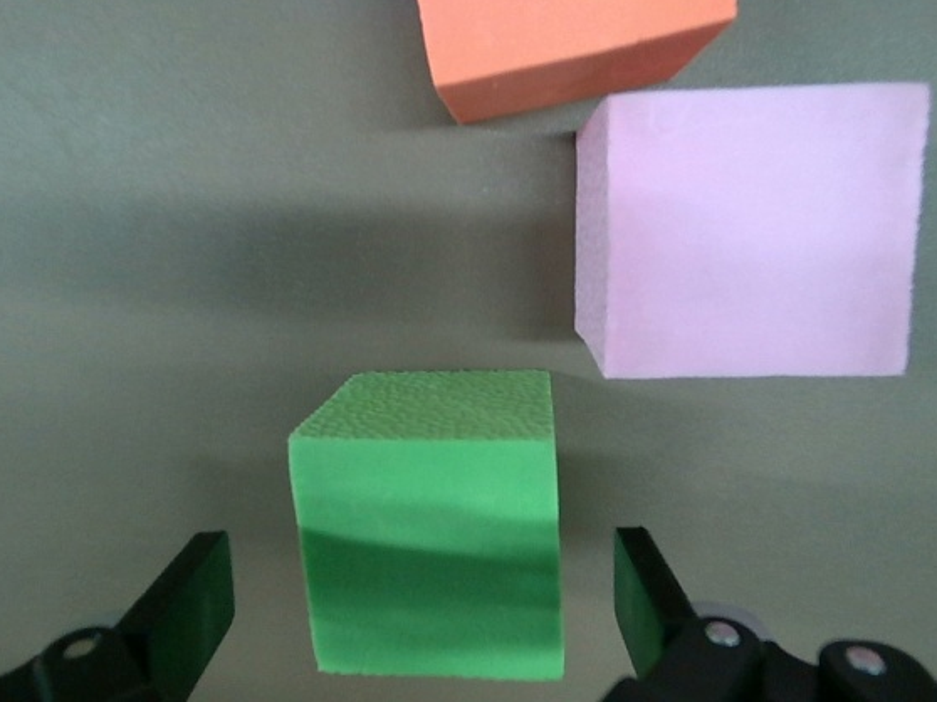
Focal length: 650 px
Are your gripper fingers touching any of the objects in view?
No, they're apart from them.
how far r the fingers from the green block seen at (430, 544)
I need it in inches. Just the number.
1.0
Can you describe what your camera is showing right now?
I see three foam-like blocks on a plain grey surface: a green one between my black gripper fingers, a light pink one at the upper right, and an orange one cut off by the top edge. Soft shadows fall across the surface and over part of the green block.
How far should the hand move laterally to line up with the light pink block seen at (749, 232) (inches)?
right by 2.7
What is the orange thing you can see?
A block, partly out of view
